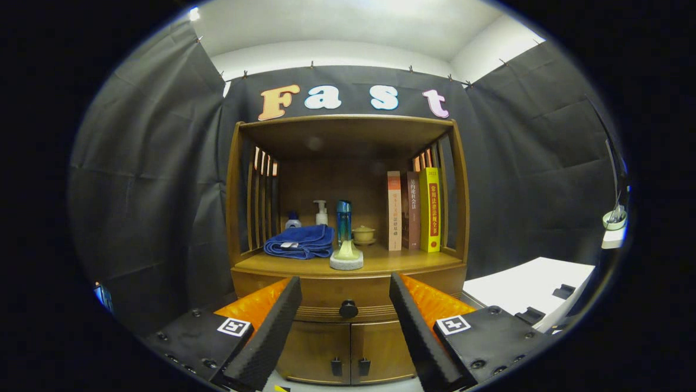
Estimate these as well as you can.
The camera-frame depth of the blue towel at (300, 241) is 0.527m.
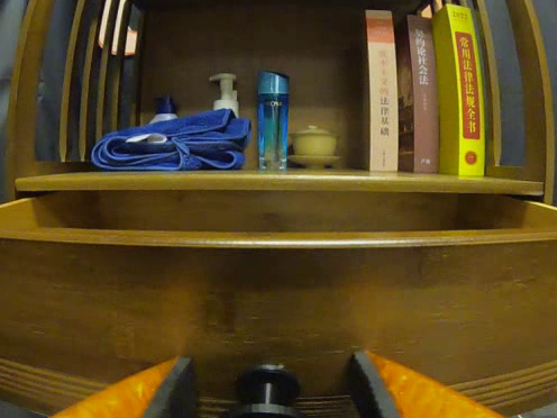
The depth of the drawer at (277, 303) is 0.149m.
